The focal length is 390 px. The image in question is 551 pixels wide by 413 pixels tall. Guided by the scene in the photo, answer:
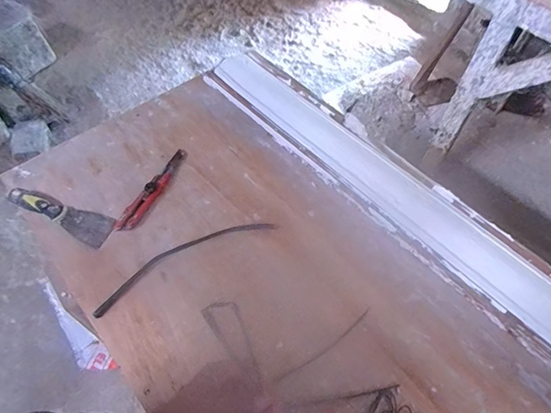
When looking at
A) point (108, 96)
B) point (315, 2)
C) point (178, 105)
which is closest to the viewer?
point (178, 105)

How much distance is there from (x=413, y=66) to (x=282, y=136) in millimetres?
1711

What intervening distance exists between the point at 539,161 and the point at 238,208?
1.80 m

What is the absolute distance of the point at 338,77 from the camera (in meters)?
2.15

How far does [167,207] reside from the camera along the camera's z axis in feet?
2.19

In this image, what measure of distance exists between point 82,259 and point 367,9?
243.2 centimetres

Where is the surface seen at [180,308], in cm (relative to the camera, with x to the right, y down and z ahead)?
(-14.3, 15.3, 57.9)

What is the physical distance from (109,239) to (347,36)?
6.997 feet

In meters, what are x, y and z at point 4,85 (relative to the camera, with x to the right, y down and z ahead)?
(-1.357, -0.606, 1.897)

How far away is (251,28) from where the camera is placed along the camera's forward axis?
2.33m

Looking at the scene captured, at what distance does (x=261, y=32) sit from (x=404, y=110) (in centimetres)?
98.1

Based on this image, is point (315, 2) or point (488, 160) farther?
point (315, 2)

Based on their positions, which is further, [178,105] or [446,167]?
[446,167]

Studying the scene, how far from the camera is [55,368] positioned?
1263 mm

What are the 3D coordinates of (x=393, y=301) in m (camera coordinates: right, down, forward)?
(0.180, 0.146, 0.605)

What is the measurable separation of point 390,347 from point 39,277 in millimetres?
1347

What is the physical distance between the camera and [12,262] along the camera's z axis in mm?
1455

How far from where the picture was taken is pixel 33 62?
78.95 inches

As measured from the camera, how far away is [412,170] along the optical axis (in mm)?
767

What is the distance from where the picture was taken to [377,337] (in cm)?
57.4

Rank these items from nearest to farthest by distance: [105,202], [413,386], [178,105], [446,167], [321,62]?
[413,386] < [105,202] < [178,105] < [446,167] < [321,62]

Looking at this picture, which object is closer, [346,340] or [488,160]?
[346,340]

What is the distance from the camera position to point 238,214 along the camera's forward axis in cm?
67.7
